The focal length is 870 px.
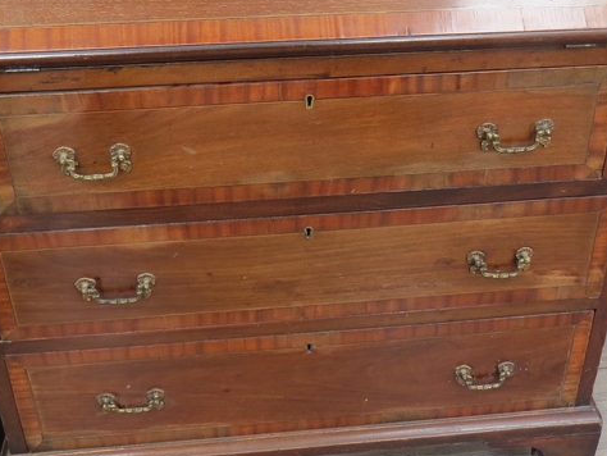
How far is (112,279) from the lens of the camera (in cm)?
131

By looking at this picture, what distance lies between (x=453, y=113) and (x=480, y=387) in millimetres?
557

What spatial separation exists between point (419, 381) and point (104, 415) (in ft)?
1.74

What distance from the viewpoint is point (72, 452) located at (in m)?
1.53

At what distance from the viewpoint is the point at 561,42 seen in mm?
1104

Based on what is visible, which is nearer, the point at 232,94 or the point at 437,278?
the point at 232,94

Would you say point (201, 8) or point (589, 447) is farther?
point (589, 447)

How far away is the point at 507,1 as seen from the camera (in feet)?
3.62

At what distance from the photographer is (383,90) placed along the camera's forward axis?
1138 millimetres

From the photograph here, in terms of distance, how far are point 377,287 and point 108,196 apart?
0.44 m

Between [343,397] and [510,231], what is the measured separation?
0.43 m

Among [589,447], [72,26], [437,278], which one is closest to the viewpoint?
[72,26]

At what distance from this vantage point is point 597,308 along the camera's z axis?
1.44 metres

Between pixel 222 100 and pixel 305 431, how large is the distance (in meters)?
0.70

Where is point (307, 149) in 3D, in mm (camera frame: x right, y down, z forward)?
(6, -108, 1185)

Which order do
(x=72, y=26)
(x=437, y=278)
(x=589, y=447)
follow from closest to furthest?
(x=72, y=26)
(x=437, y=278)
(x=589, y=447)

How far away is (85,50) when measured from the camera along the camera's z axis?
3.44 ft

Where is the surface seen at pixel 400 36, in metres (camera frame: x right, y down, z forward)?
(0.12, -0.24, 1.08)

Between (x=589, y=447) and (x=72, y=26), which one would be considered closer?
(x=72, y=26)

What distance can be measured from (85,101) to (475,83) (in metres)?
0.51

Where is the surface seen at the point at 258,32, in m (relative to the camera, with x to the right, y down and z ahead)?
(-0.06, -0.24, 1.07)

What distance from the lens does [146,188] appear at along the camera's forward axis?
1.20m

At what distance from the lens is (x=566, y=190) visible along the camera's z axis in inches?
50.0
